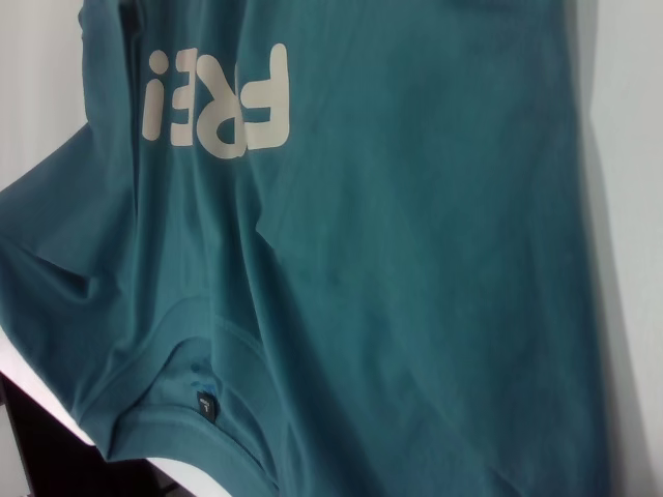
Q1. What distance separates the spot at (137,97) from the camera?
A1. 37.6 centimetres

Q2. Is the spot at (415,408) at less than 58 centimetres from the camera?
A2. yes

Q3. Please tell me the depth of the spot at (614,437) as seen from the camera.
A3. 18.8 centimetres

